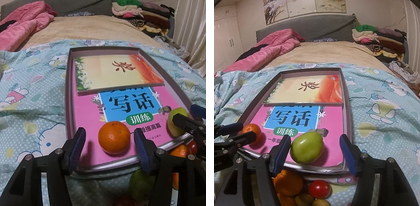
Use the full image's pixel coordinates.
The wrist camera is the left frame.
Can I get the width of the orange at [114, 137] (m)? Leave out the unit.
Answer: 0.038
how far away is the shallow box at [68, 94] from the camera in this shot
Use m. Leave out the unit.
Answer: 0.168
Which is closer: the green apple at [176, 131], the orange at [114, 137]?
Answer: orange
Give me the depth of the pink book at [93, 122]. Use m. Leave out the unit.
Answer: 0.163
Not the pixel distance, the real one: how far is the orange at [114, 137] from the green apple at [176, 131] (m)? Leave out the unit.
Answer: 0.100
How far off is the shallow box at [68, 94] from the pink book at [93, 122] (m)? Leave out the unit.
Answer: 0.062
